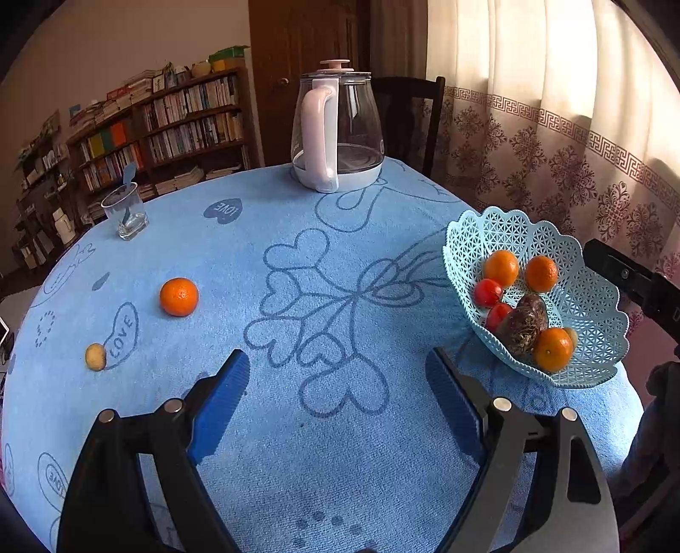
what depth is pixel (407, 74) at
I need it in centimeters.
112.9 centimeters
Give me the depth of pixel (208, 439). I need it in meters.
0.065 meters
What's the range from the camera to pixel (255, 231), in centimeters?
30.8 centimeters
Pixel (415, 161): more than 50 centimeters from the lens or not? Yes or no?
Yes
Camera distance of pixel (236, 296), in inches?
9.3 inches
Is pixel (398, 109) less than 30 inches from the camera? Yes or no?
No
